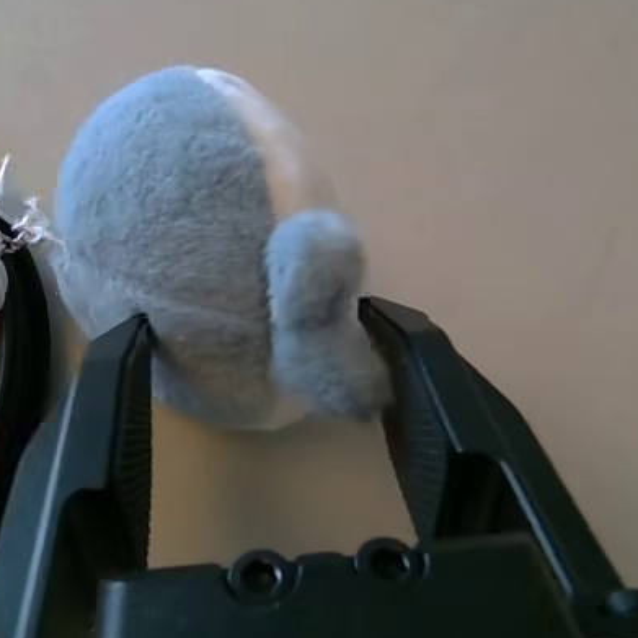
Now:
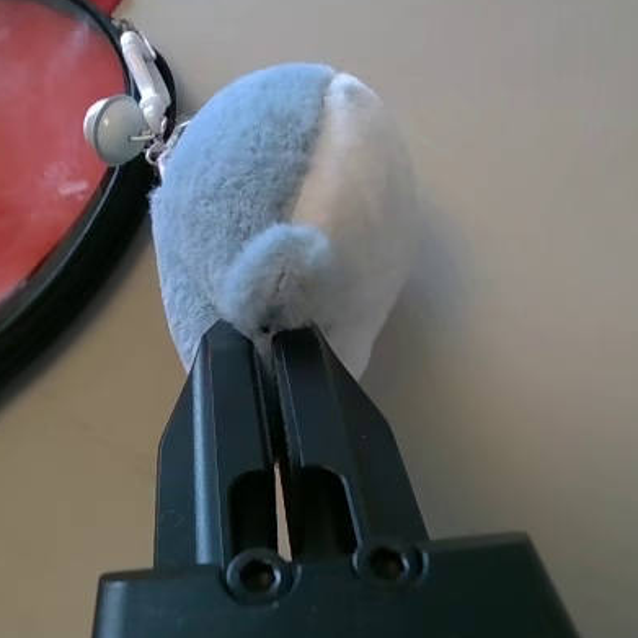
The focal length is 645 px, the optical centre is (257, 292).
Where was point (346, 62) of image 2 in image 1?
hidden
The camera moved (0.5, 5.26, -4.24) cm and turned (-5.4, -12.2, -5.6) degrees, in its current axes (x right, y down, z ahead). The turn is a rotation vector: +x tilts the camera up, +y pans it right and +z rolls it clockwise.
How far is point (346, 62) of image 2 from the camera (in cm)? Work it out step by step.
Match in image 1: hidden, so can't triangulate
Depth by eye ≈ 24.6 cm
